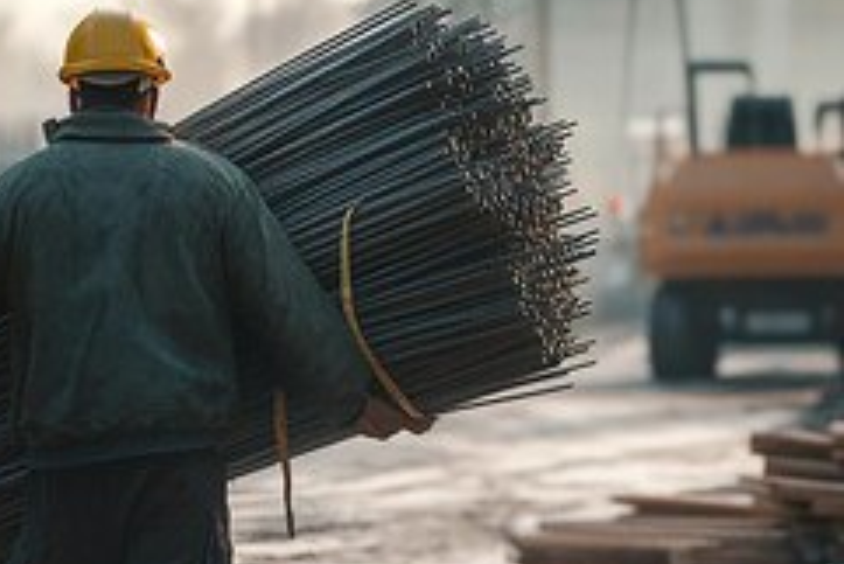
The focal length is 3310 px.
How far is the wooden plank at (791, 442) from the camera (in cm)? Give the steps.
Opposite edges: (749, 443), (843, 445)
Actual span ≈ 33.1 cm
Span in pixels = √((843 - 749)² + (445 - 443)²) = 94 px
Depth = focal length · actual span / span in pixels = 3310 · 33.1 / 94 = 1165.5 cm
